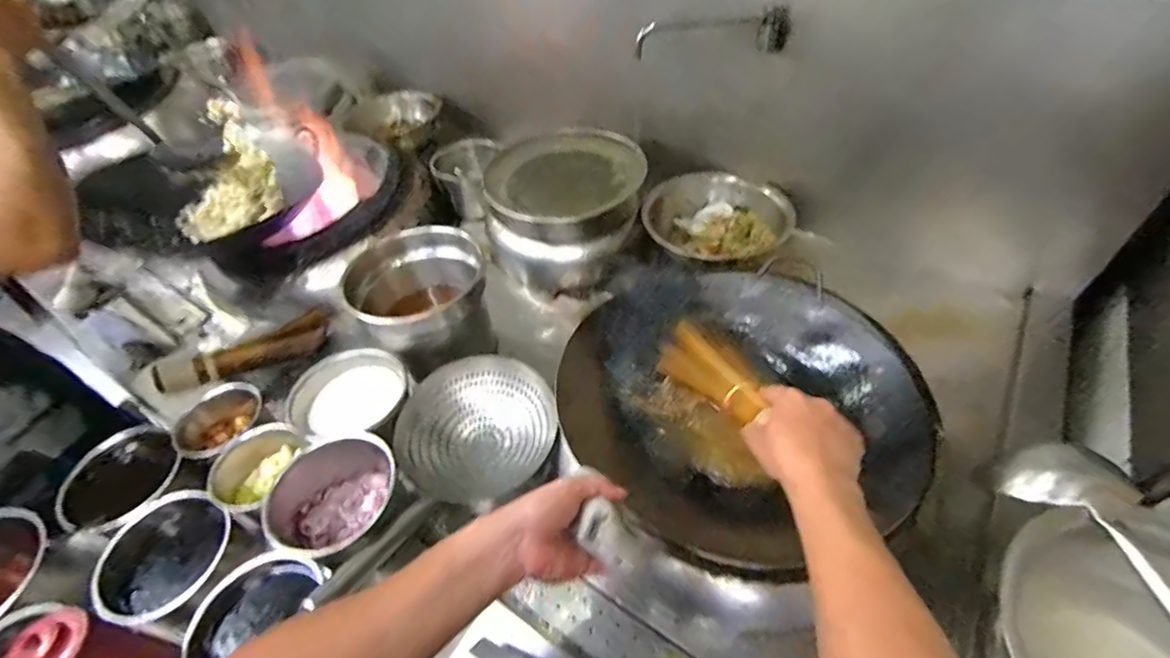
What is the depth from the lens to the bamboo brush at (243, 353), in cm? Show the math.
Edges: (153, 384), (329, 324)
Real span across the view: about 35.5 cm
Span in the image = sqrt((329 - 153)^2 + (384 - 324)^2) = 186 px
Focal length: about 520 px
Depth = focal length * real span / span in the image = 520 * 35.5 / 186 = 99.2 cm
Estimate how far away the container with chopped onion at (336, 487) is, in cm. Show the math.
Edges: (265, 499), (390, 498)
Real span across the view: about 16.9 cm
Span in the image = sqrt((390 - 265)^2 + (499 - 498)^2) = 125 px
Depth = focal length * real span / span in the image = 520 * 16.9 / 125 = 70.3 cm
